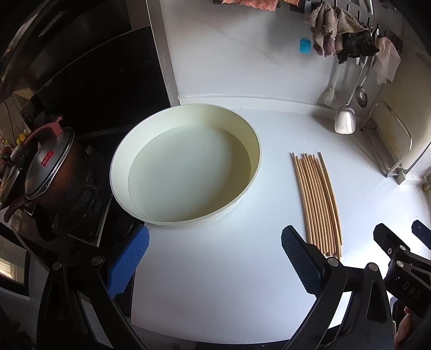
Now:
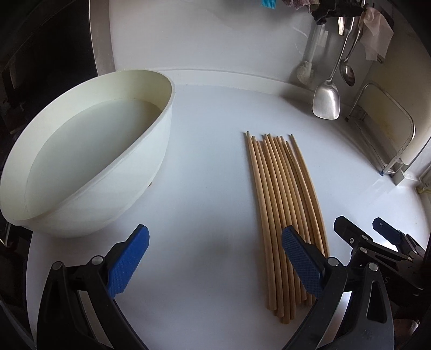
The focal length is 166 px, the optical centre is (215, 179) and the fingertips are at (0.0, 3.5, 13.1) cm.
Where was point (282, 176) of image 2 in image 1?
[316, 188]
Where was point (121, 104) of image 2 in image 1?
[200, 129]
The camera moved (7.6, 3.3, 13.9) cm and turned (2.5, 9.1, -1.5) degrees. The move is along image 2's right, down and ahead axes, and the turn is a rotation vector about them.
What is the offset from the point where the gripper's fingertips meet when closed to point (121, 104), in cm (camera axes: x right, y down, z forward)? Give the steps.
Match in image 1: (200, 129)
Lens distortion: too large to triangulate
Depth by eye ≈ 23.9 cm
Right of the camera ≈ -16.8 cm
Down from the camera ≈ -13.4 cm
From the fingertips = (right, down, depth) − fingertips = (-16.8, -13.4, 23.9) − (0.0, 3.5, 13.1) = (-16.8, -16.9, 10.8) cm
Between the fingers? no
